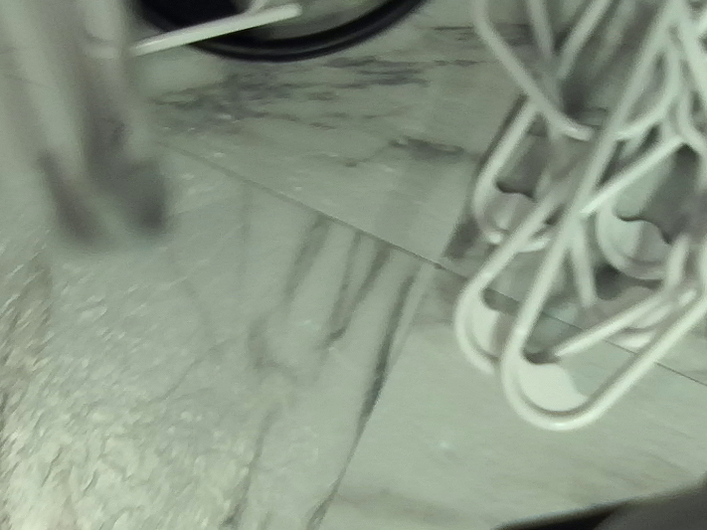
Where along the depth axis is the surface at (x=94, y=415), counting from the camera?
40 centimeters
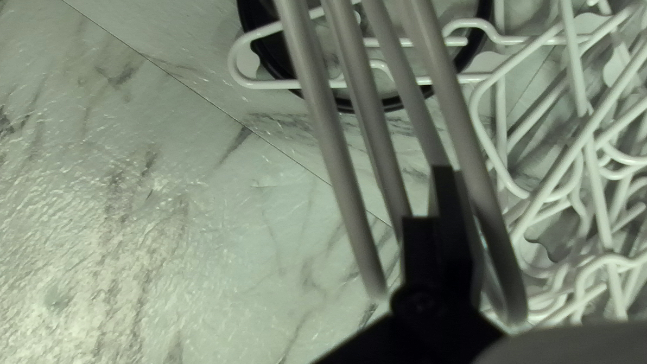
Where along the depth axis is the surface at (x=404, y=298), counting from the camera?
11 centimeters
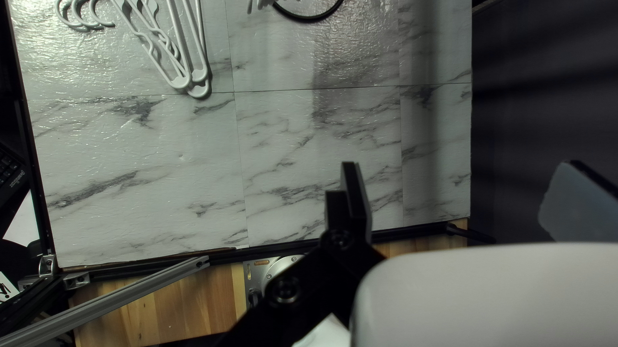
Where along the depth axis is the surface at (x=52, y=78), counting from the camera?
52 centimeters
